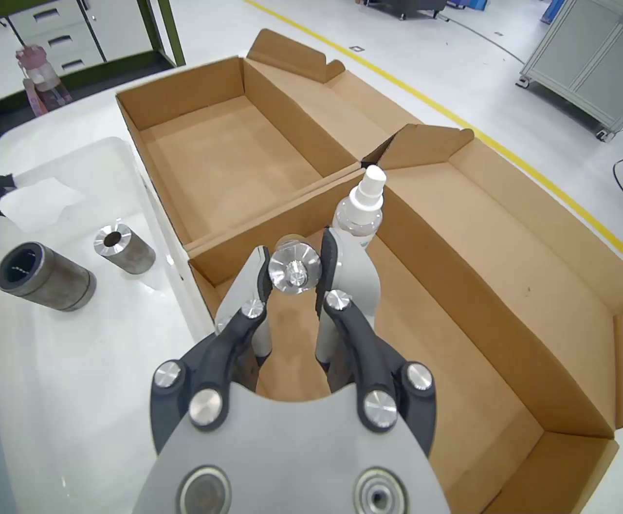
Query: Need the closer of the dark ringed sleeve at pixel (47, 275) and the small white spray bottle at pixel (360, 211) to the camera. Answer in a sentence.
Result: I'd say the small white spray bottle.
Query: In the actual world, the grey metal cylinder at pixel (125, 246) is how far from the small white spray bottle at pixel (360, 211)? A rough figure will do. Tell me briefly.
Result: Best guess: 9 inches.
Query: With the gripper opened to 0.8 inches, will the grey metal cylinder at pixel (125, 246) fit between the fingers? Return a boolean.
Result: false
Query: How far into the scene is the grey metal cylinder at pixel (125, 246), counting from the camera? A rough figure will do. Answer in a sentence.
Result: That's 9 inches.
